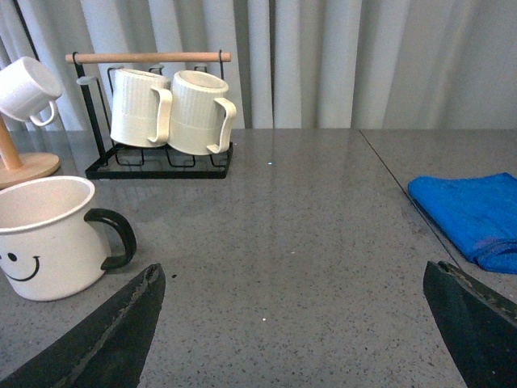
**Question:** Fingertips to the blue cloth seen at (474, 210), what's the distance?
**Answer:** 377 millimeters

**Question:** How far are the tips of the gripper jaws from the small white cup seen at (142, 96)?
**Answer:** 406 millimeters

